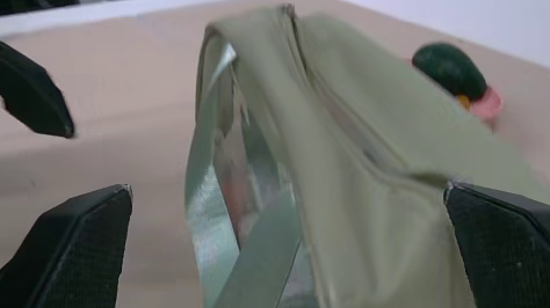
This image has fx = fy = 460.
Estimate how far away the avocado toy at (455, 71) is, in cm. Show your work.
True size ≈ 8.8 cm
Edges: (422, 47), (485, 93)
Apparent size = √((485 - 422)² + (93 - 47)²) = 78 px
Depth = focal length · true size / apparent size = 460 · 8.8 / 78 = 51.9 cm
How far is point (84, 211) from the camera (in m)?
0.08
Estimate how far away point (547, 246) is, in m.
0.07
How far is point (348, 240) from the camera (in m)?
0.10
